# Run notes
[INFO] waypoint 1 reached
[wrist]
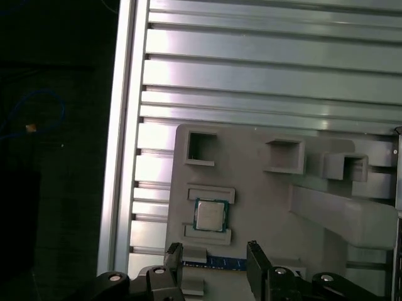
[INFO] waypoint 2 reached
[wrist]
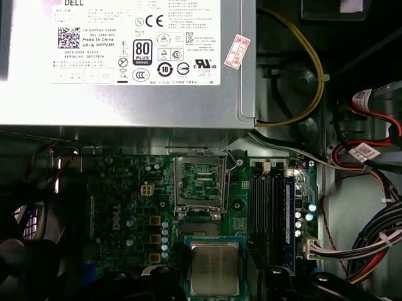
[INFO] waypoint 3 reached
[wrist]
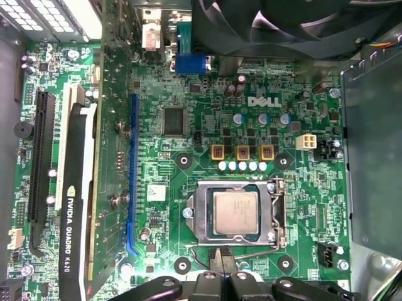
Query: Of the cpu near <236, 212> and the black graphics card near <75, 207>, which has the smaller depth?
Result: The black graphics card
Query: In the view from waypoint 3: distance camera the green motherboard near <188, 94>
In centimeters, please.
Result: 19.0 cm
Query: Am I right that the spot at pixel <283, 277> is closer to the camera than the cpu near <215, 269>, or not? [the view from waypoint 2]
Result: Yep
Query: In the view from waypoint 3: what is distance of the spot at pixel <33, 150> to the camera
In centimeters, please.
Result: 16.9 cm
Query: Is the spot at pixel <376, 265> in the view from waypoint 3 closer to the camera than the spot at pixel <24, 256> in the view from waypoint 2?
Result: Nope
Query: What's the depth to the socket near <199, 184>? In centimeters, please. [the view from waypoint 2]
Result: 25.0 cm
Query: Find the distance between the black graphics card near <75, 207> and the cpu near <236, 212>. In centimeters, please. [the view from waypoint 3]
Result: 10.7 cm
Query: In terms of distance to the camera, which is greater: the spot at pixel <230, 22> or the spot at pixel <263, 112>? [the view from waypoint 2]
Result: The spot at pixel <263, 112>
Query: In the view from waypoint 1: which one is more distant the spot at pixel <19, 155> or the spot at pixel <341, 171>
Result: The spot at pixel <19, 155>
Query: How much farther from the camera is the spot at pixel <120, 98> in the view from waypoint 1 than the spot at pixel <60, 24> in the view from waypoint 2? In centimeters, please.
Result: 19.5 cm
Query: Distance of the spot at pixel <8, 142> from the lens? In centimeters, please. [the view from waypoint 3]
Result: 16.9 cm
